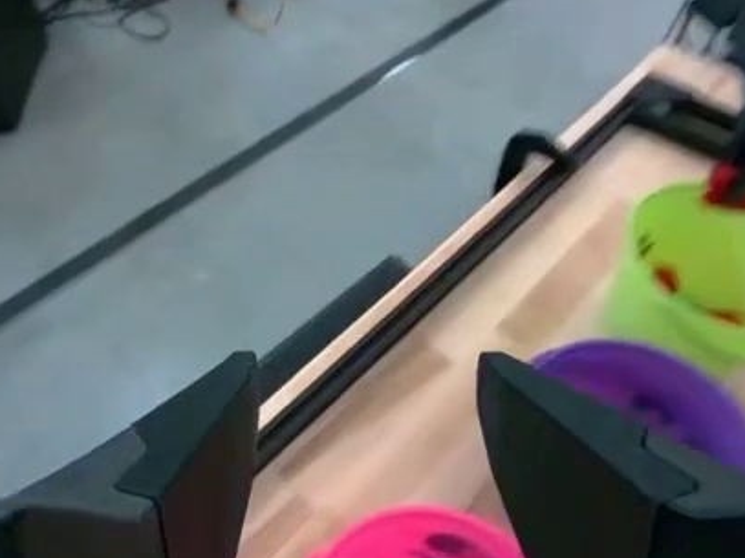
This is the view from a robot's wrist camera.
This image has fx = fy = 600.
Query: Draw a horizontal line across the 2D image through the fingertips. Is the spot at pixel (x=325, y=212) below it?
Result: no
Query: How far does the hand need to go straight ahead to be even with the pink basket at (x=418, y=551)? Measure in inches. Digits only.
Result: 7.5
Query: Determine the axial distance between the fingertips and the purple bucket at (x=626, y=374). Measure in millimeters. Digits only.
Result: 264
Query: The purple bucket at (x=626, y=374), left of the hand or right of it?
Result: right
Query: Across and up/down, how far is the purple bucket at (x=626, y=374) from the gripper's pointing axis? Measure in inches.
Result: right: 8.0, down: 5.9
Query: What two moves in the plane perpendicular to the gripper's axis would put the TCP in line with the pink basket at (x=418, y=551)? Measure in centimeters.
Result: right: 5.3, down: 23.5
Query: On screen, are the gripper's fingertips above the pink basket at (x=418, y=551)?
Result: yes
